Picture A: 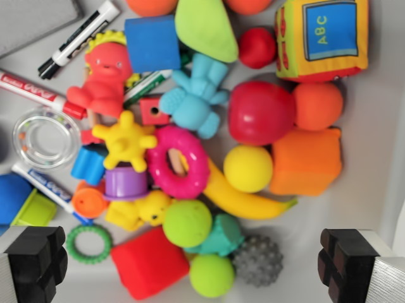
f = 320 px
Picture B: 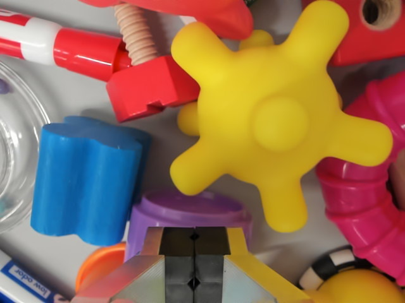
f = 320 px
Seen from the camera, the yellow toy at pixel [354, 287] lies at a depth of 5.6 in.
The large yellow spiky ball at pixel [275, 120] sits 3.3 in from the camera.
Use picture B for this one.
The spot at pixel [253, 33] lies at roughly 4.8 in from the camera.
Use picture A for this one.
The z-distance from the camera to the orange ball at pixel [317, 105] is 14.2 in.
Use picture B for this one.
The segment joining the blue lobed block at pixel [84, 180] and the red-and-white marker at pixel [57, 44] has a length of 2.1 in.
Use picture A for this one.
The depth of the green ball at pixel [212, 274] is 16.5 in.
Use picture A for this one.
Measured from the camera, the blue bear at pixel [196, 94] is 14.5 in away.
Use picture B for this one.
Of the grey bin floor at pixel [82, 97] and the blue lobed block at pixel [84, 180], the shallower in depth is the blue lobed block.
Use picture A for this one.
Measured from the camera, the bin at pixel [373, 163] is 13.8 in away.
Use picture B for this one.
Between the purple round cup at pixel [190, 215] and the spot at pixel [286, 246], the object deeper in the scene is the spot at pixel [286, 246].
